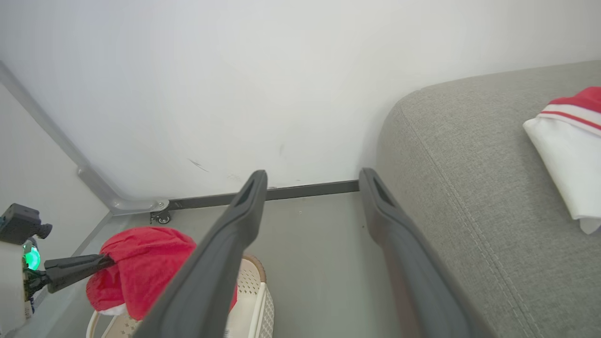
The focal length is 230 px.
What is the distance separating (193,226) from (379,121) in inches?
24.44

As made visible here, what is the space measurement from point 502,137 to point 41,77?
0.898 metres

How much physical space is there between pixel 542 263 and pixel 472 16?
1.371 ft

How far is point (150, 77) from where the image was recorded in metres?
0.507

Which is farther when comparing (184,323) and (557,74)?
(557,74)

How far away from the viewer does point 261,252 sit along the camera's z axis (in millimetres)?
607

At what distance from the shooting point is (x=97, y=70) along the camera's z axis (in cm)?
50.5

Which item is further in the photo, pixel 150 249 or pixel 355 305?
pixel 355 305

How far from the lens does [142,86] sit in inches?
20.54

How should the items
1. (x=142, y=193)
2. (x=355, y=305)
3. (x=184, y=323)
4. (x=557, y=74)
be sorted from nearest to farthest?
1. (x=184, y=323)
2. (x=557, y=74)
3. (x=355, y=305)
4. (x=142, y=193)

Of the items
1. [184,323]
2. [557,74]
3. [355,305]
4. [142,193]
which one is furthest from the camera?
[142,193]

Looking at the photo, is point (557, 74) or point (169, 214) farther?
point (169, 214)

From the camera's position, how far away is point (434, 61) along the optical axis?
44.2 cm

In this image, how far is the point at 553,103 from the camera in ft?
0.703

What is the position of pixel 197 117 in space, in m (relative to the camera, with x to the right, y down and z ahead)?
(-0.247, -0.121, 0.566)

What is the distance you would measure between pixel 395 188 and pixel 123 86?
61.8 centimetres

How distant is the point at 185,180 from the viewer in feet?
2.331

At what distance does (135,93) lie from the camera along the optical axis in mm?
536

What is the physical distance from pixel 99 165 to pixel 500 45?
1038 millimetres

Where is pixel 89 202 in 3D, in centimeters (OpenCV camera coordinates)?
(-62.8, 10.4, 67.6)

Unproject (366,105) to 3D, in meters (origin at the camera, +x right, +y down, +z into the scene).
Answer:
(0.147, -0.136, 0.512)

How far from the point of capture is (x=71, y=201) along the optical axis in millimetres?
630

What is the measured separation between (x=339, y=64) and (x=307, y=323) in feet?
1.710
